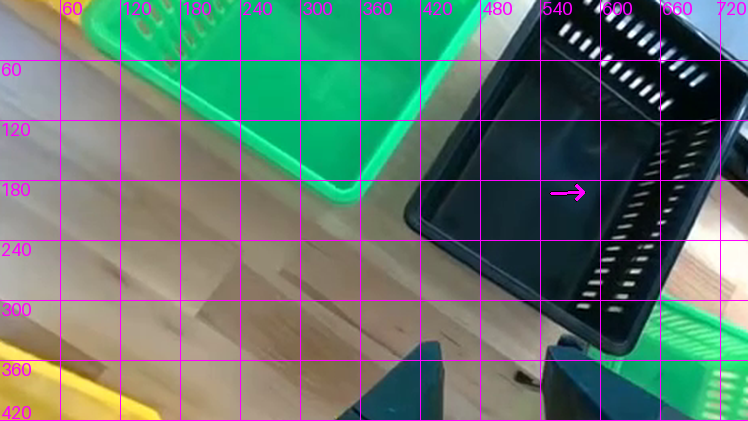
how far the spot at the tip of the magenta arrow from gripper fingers Roughly 7.9 inches
